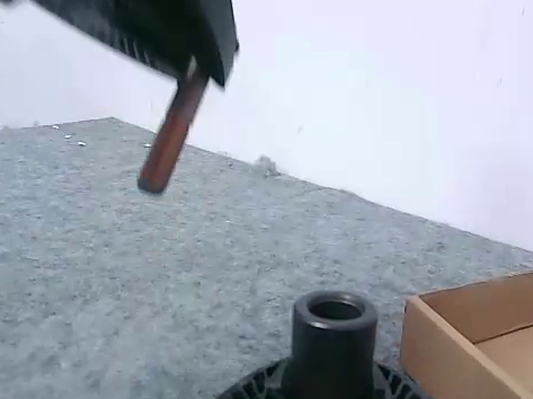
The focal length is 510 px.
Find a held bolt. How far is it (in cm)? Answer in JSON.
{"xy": [168, 133], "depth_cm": 16.3}
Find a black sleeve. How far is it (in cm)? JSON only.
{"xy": [331, 370], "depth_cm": 11.0}
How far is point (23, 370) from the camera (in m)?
0.257
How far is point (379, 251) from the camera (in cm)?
42.9
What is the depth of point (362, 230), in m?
0.461
